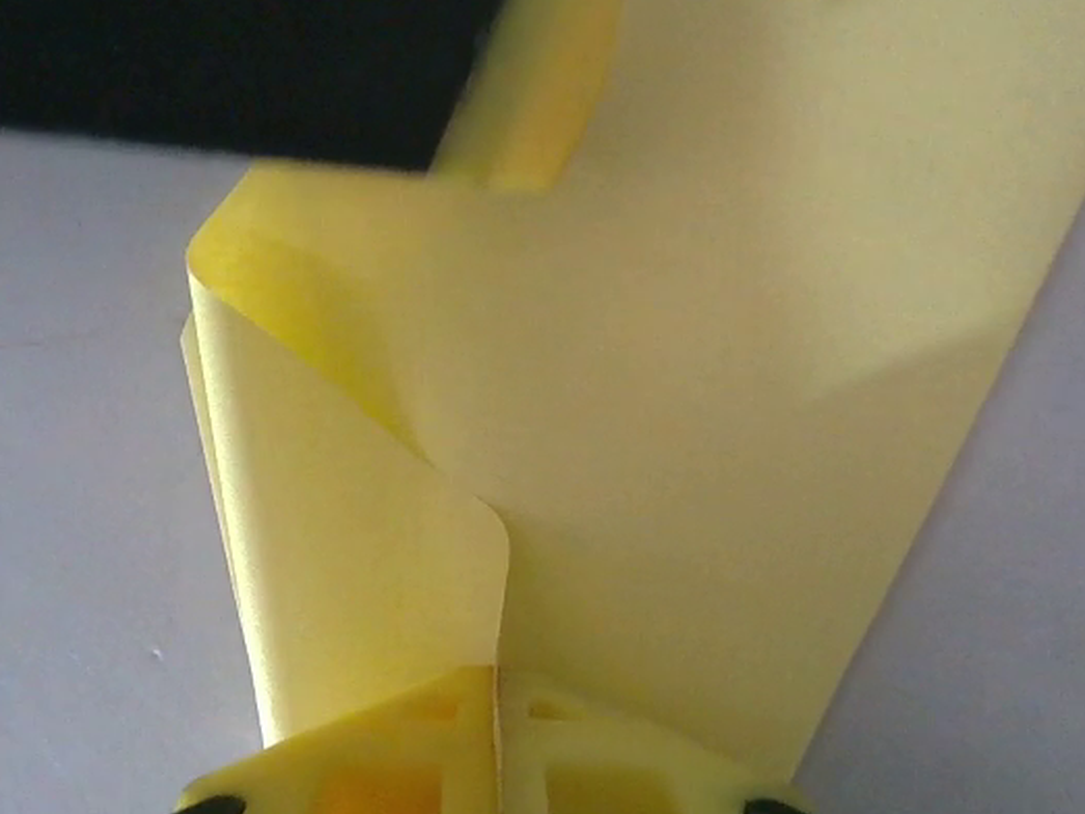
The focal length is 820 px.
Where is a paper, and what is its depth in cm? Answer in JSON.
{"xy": [706, 364], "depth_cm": 9.4}
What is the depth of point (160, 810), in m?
0.111
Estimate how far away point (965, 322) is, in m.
0.087
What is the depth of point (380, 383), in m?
0.107
